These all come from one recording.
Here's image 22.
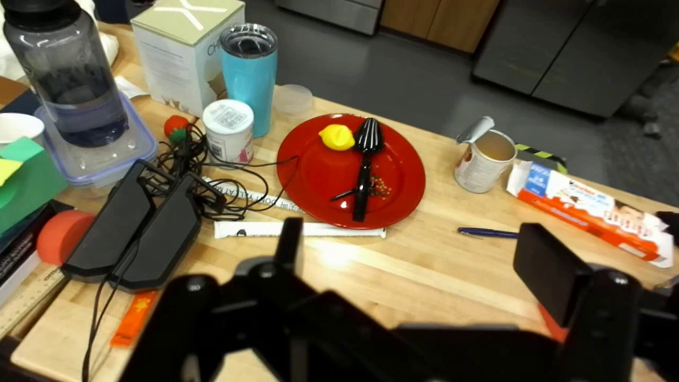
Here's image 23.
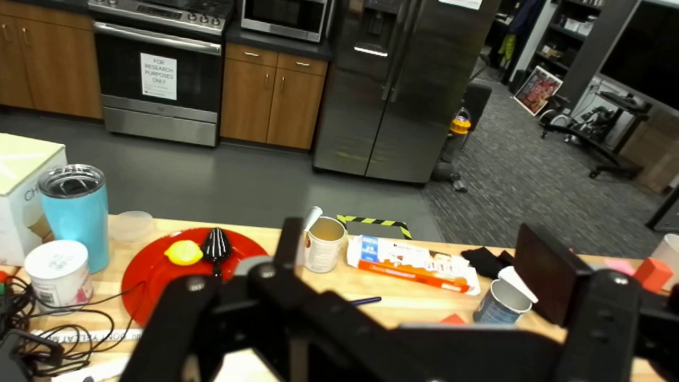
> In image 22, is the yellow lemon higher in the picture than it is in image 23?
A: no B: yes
B
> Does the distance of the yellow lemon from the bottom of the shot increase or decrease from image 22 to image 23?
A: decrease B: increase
A
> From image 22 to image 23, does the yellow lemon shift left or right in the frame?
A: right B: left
B
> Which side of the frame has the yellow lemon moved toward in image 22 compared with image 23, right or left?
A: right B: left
A
